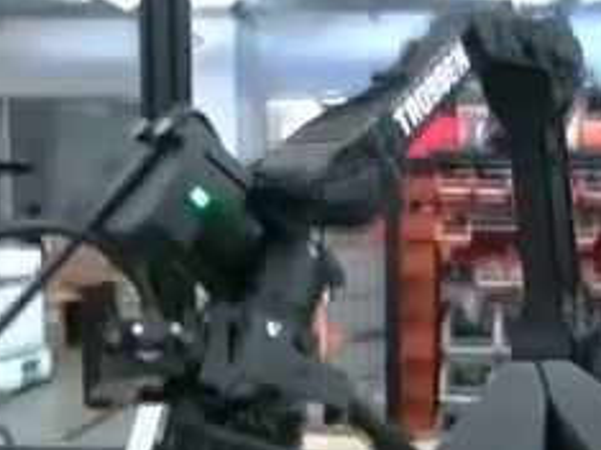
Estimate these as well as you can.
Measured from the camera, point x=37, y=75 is 4.9 meters away.
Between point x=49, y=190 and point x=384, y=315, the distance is 2.8 meters.
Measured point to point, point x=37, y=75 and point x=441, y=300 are 3.2 meters apart.
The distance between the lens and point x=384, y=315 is 2.6 meters.
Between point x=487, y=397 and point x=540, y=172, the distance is 0.6 meters.
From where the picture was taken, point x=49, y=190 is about 4.9 meters away.
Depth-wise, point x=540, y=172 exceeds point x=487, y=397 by 0.6 meters.
